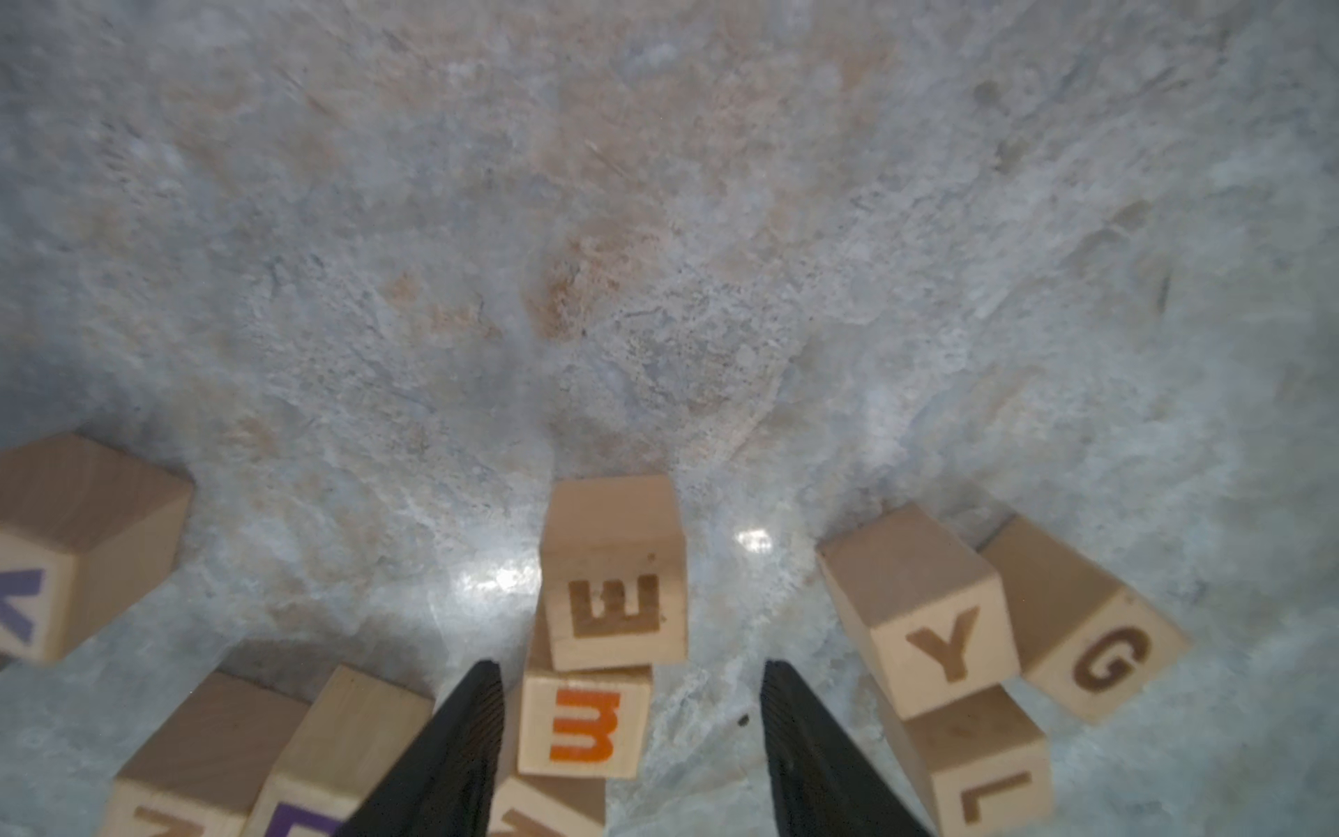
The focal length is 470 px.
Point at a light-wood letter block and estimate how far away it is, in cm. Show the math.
Location: (188, 786)
Edge pixels: (148, 740), (256, 799)
Size in the image = √((256 − 148)² + (799 − 740)²) = 123 px
Actual size ≈ 2.9 cm
Depth = focal length × actual size / size in the image = 470 × 2.9 / 123 = 11.1 cm
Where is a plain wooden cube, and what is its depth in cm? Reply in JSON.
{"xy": [91, 507], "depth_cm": 9.8}
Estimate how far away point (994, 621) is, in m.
0.10
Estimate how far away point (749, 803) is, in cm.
16.3
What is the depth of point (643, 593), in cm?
10.0
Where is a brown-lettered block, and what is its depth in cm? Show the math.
Location: (1095, 637)
Edge pixels: (1025, 676), (1106, 572)
Size in the image = √((1106 − 1025)² + (676 − 572)²) = 132 px
Actual size ≈ 2.9 cm
Depth = focal length × actual size / size in the image = 470 × 2.9 / 132 = 10.3 cm
